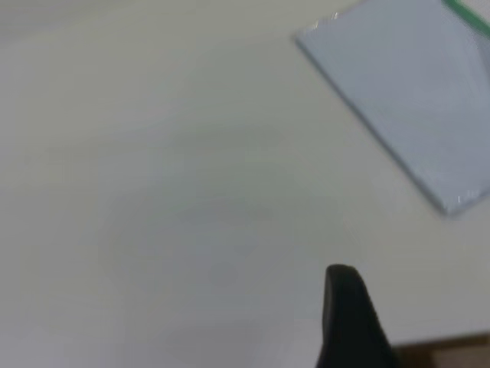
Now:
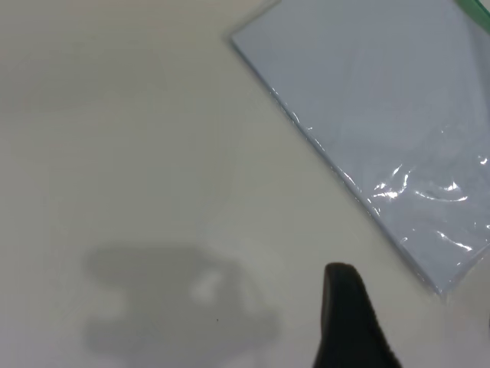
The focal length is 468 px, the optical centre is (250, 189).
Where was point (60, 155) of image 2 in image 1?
[172, 97]
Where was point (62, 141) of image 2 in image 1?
[175, 90]
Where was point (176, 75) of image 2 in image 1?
[256, 56]
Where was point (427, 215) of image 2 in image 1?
[442, 156]
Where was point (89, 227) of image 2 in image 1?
[185, 141]
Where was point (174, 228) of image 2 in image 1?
[243, 148]
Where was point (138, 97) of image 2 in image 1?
[228, 68]
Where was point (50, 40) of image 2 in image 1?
[176, 33]
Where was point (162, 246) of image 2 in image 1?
[234, 158]
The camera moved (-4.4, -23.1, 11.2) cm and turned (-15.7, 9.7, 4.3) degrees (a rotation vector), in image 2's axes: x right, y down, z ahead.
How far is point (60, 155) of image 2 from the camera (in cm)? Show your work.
In image 1: (172, 97)
Lens distortion: small
Corrected for the turn = (172, 97) rotated by (15.7, -9.7, -4.3) degrees = (61, -46)
Parallax in y = -46 - 155 = -201 px
Pixels from centre = -46 - 189 = -235 px
Depth = (focal length · move down - pixels from centre · move ahead) / parallax = (468 · (-23.1) - (-235) · 11.2) / (-201) = (-10810.8 - (-2632)) / (-201) = -8178.8 / (-201) = 40.7 cm
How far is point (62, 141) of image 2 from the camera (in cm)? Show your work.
In image 1: (175, 90)
Lens distortion: small
Corrected for the turn = (175, 90) rotated by (15.7, -9.7, -4.3) degrees = (64, -55)
Parallax in y = -55 - 141 = -196 px
Pixels from centre = -55 - 189 = -244 px
Depth = (focal length · move down - pixels from centre · move ahead) / parallax = (468 · (-23.1) - (-244) · 11.2) / (-196) = (-10810.8 - (-2732.8)) / (-196) = -8078 / (-196) = 41.2 cm
